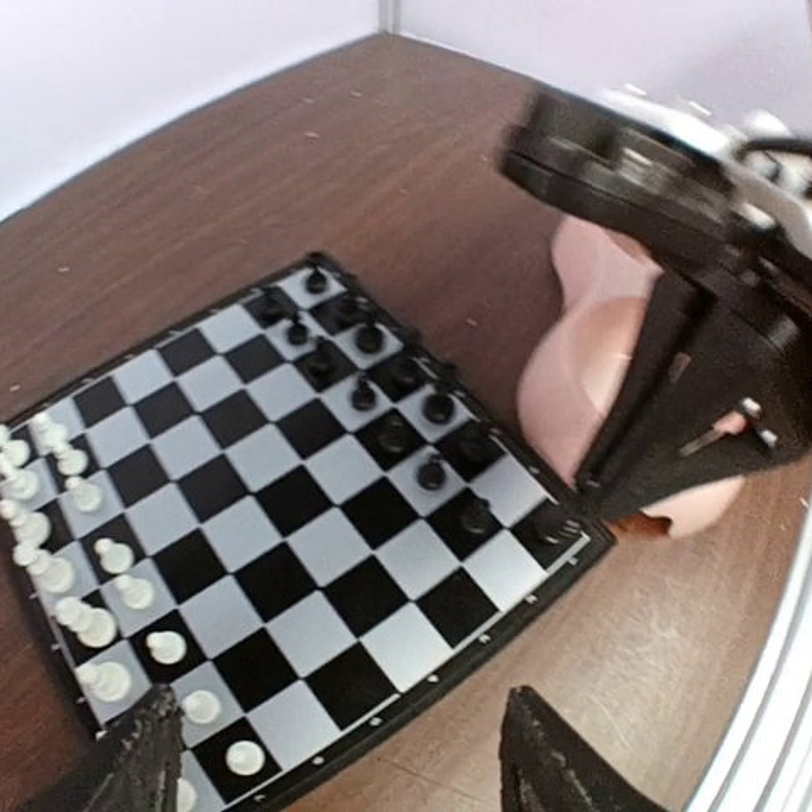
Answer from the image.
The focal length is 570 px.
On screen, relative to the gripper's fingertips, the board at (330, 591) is higher.
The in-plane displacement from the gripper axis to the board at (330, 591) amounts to 0.6cm to the left and 9.8cm down.
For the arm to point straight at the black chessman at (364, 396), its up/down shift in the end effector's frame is 3.4cm down.
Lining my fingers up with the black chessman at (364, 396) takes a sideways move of 1.1cm to the right.
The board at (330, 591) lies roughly 17.6cm from the fingertips.
